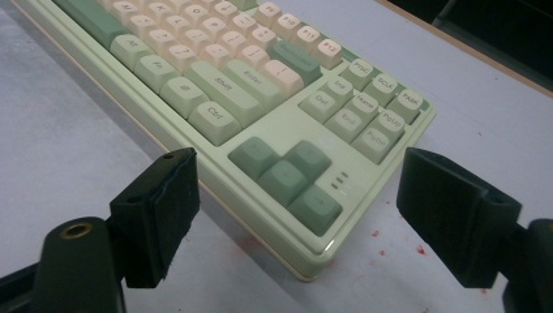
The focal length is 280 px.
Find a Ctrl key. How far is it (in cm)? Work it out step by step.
Location: (211, 120)
Endpoints: (197, 107), (231, 137)
Size in pixels = √((231 − 197)² + (137 − 107)²) = 45 px
Physical size ≈ 2.3 cm
Depth = focal length × physical size / size in pixels = 280 × 2.3 / 45 = 14.3 cm
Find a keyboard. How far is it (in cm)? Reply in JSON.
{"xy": [247, 88], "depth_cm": 16.4}
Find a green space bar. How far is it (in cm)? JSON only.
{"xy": [98, 26], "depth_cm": 16.6}
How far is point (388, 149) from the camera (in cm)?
15.8
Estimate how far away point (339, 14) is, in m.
0.334
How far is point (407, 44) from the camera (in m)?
0.328
